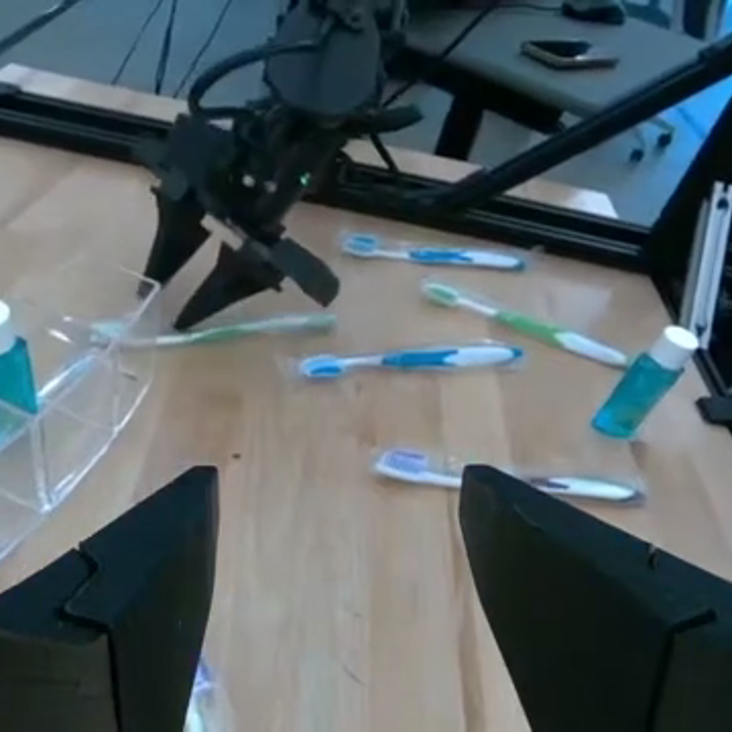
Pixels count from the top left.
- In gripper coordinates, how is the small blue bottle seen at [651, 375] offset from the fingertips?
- right: 24.0 cm; down: 9.5 cm; forward: 31.5 cm
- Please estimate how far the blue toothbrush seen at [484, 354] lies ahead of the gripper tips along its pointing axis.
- approximately 38.7 cm
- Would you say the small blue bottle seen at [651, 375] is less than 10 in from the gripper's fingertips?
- no
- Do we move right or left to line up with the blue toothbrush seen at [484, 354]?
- right
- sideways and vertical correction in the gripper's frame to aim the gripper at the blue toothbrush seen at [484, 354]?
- right: 15.0 cm; down: 10.5 cm
